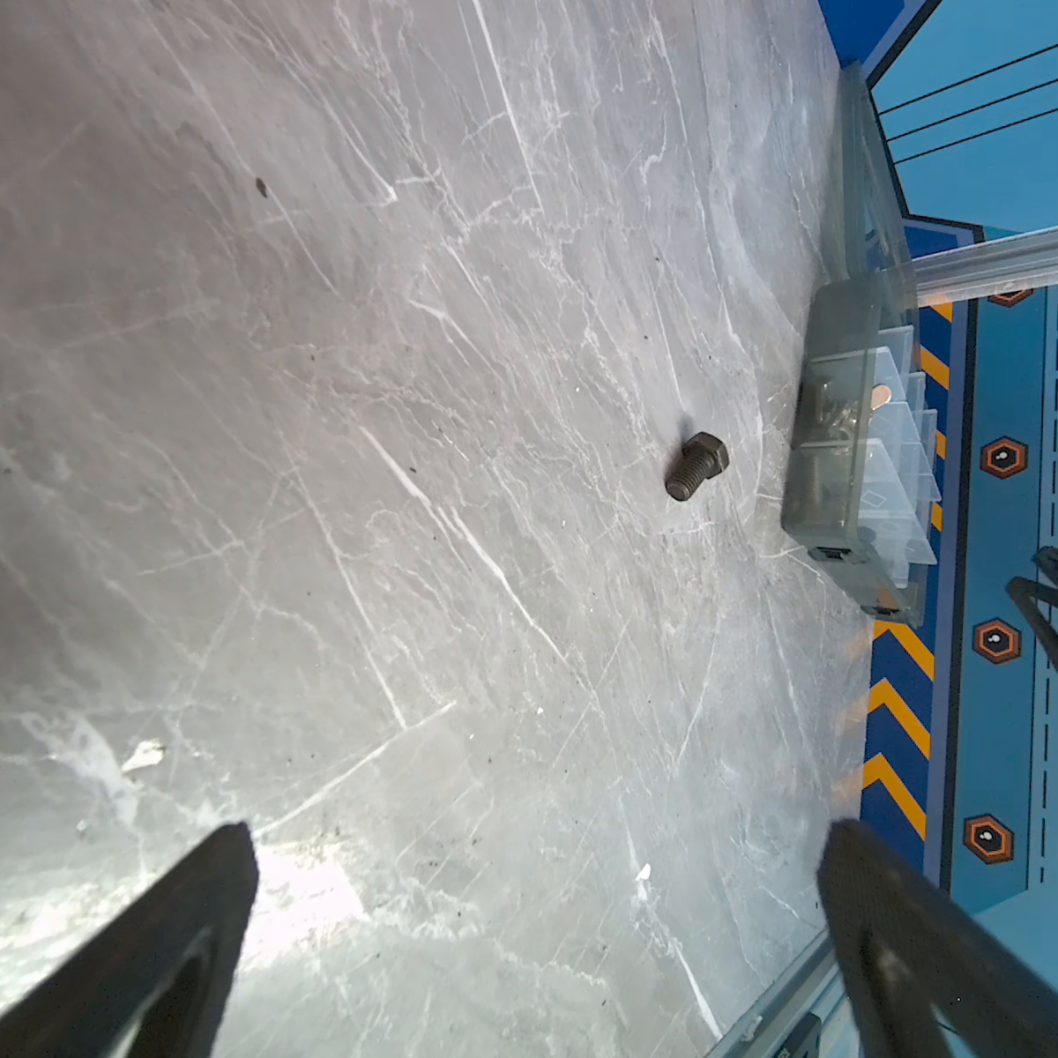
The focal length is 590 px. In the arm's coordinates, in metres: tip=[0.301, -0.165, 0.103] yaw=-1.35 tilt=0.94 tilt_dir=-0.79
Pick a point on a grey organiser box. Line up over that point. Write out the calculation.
Grey organiser box: pixel (828, 477)
Going straight down, the gripper lands at: (266, 726)
Error right in the picture ≈ 0.381 m
Error up in the picture ≈ 0.071 m
Picture right, in the arm's axes = (cos(yaw), sin(yaw)) = (cos(-1.35), sin(-1.35)) = (0.219, -0.976)
Picture up, in the arm's axes = (-sin(yaw), cos(yaw)) = (0.976, 0.219)
Move = error right · picture right + error up · picture up = 0.381 · (0.219, -0.976) + 0.071 · (0.976, 0.219) = (0.153, -0.356) m
New position = tip + move = (0.301, -0.165) + (0.153, -0.356) = (0.454, -0.521) m
Length of the move = √(0.153² + (-0.356)²) = 0.387 m
Lined up to begin with (within 0.02 m)? 0.387 ≥ 0.02, so no
